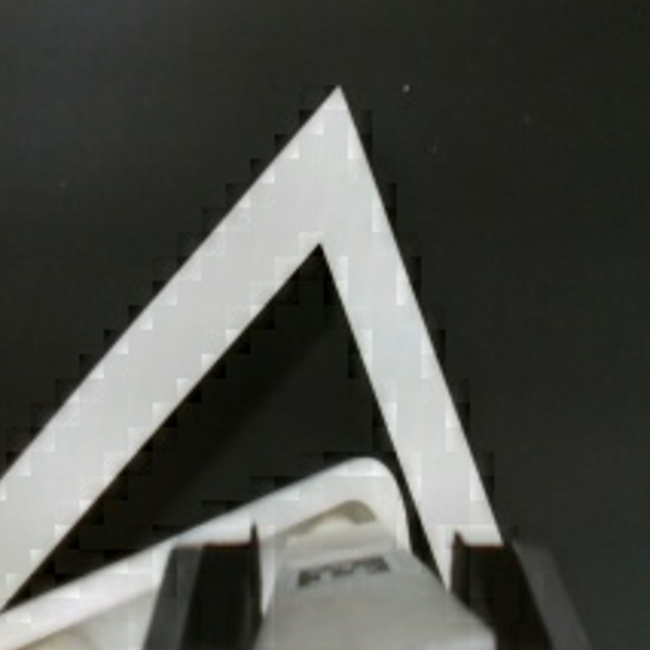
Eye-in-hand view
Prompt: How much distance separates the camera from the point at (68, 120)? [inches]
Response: 7.2 inches

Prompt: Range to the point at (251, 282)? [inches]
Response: 6.2 inches

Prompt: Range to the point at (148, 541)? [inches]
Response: 7.5 inches

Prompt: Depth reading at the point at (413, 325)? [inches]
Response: 6.2 inches

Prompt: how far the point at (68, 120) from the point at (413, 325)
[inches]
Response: 5.3 inches

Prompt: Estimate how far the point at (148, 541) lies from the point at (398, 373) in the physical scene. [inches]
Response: 4.2 inches

